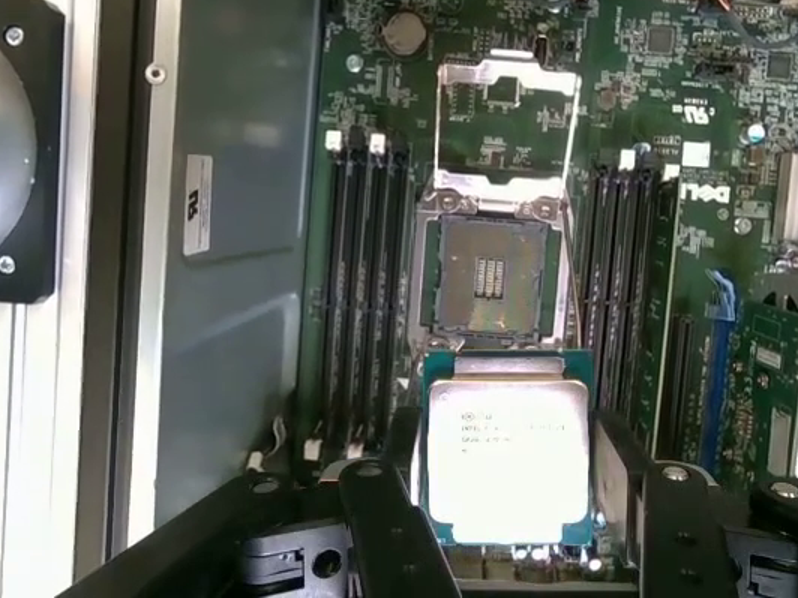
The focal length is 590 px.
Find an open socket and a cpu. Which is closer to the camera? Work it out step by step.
Open socket: at (491, 275), depth ≈ 28.8 cm
Cpu: at (506, 454), depth ≈ 15.2 cm
Comparison: 15.2 < 28.8
Closer to the camera: cpu
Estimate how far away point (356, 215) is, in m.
0.287
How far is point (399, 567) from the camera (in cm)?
7.9
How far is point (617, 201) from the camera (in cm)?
28.4
